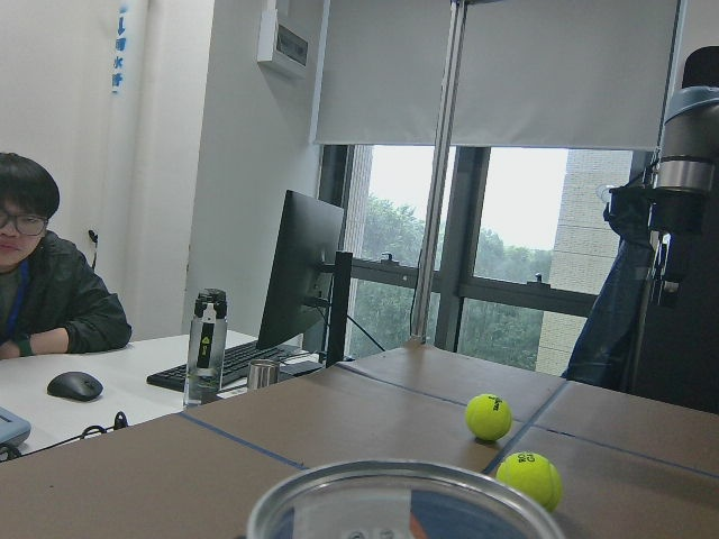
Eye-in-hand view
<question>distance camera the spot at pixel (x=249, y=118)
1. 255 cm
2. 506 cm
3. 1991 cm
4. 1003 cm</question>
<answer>1.</answer>
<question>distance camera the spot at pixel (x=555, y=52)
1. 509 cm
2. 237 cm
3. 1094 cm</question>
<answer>2.</answer>
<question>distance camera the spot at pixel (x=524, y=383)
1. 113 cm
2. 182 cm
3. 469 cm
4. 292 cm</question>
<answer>1.</answer>
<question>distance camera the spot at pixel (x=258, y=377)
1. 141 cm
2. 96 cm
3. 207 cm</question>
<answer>2.</answer>
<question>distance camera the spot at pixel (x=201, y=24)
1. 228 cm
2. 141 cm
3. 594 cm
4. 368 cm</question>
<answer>1.</answer>
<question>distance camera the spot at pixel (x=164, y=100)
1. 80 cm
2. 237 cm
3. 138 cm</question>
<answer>2.</answer>
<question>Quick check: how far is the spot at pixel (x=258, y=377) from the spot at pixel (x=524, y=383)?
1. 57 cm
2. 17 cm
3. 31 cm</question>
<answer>1.</answer>
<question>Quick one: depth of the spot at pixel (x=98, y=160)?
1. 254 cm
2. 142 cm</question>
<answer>1.</answer>
